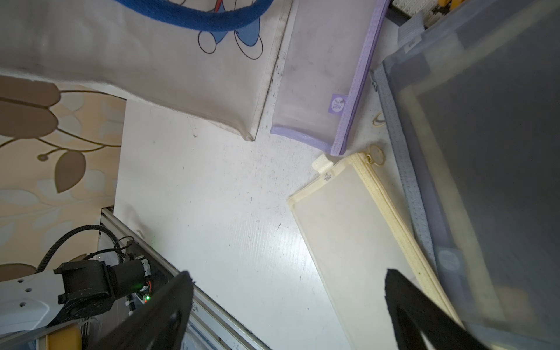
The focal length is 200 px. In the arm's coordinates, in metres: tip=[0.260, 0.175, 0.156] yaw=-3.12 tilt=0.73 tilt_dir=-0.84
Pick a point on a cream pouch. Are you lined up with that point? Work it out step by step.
Cream pouch: at (349, 230)
Where the gripper would land, going straight down: (351, 227)
Gap right in the image ≈ -0.003 m
Gap up in the image ≈ -0.003 m
Image right, in the arm's axes = (cos(yaw), sin(yaw)) = (cos(-3.12), sin(-3.12)) = (-1.000, -0.022)
Image up, in the arm's axes = (-sin(yaw), cos(yaw)) = (0.022, -1.000)
Move = gap right * image right + gap up * image up = -0.003 * (-1.000, -0.022) + (-0.003) * (0.022, -1.000) = (0.003, 0.003) m
Goal = tip + move = (0.260, 0.175) + (0.003, 0.003) = (0.263, 0.178) m
Length of the move = sqrt(0.003^2 + 0.003^2) = 0.004 m
Lined up (within 0.02 m)? 0.004 < 0.02, so yes
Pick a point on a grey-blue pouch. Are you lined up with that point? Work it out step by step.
Grey-blue pouch: at (484, 151)
Where the gripper would land, going straight down: (351, 227)
Gap right in the image ≈ 0.102 m
Gap up in the image ≈ 0.068 m
Image right, in the arm's axes = (cos(yaw), sin(yaw)) = (cos(-3.12), sin(-3.12)) = (-1.000, -0.022)
Image up, in the arm's axes = (-sin(yaw), cos(yaw)) = (0.022, -1.000)
Move = gap right * image right + gap up * image up = 0.102 * (-1.000, -0.022) + 0.068 * (0.022, -1.000) = (-0.101, -0.070) m
Goal = tip + move = (0.260, 0.175) + (-0.101, -0.070) = (0.159, 0.105) m
Length of the move = sqrt((-0.101)^2 + (-0.070)^2) = 0.123 m
Lined up (within 0.02 m)? 0.123 >= 0.02, so no
